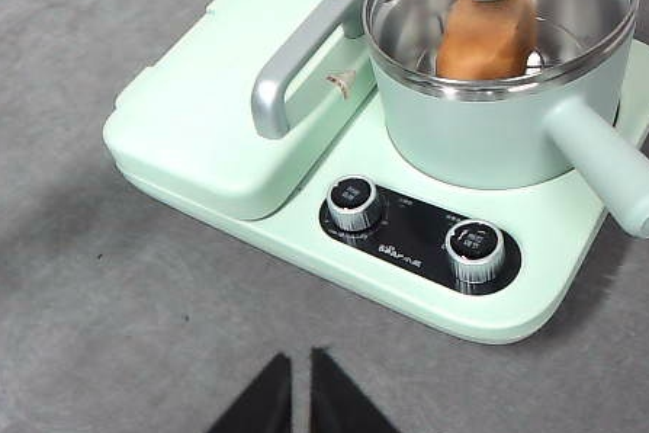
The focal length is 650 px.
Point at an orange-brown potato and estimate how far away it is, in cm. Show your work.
Position in the image: (491, 37)
Edge pixels: (442, 41), (536, 32)
Size in pixels = √((536 − 442)² + (41 − 32)²) = 94 px
True size ≈ 5.7 cm
Depth = focal length × true size ÷ size in pixels = 650 × 5.7 ÷ 94 = 39.4 cm
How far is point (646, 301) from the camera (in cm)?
40.7
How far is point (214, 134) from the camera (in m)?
0.47
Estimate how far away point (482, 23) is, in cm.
39.1
